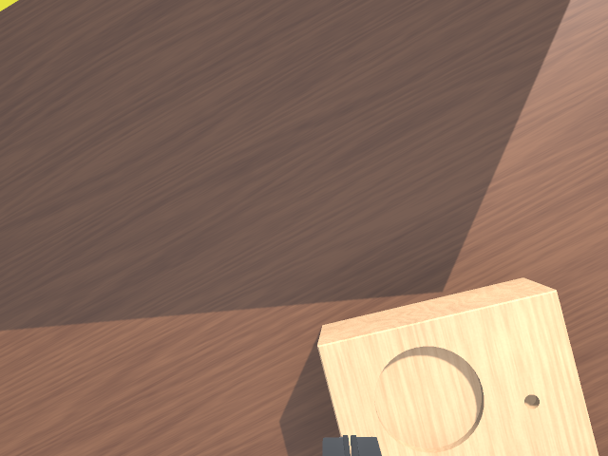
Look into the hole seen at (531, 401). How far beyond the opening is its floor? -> 3 millimetres
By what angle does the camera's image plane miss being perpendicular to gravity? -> 6 deg
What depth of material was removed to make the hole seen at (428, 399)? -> 4 millimetres
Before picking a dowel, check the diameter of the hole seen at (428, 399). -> 39 millimetres
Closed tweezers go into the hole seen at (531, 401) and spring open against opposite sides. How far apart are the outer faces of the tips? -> 5 millimetres
